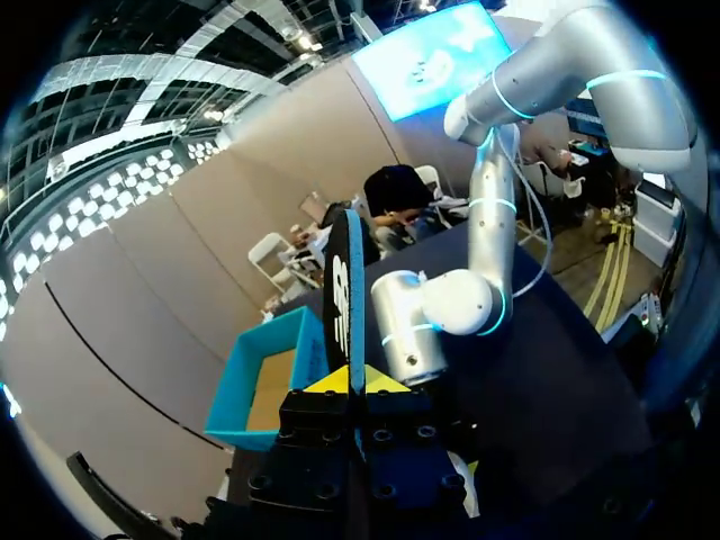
distance between pixel (227,261) and pixel (263,376) (meters): 1.8
pixel (227,261) rearward offset from pixel (342,83) (meters): 0.7
camera range to pixel (404,257) (meters): 0.9
pixel (217,295) distance to camera (meters): 2.0
depth diff pixel (401,167) - pixel (263,376) (meters): 0.6
lens-to-pixel (493,398) distance (meters): 0.4
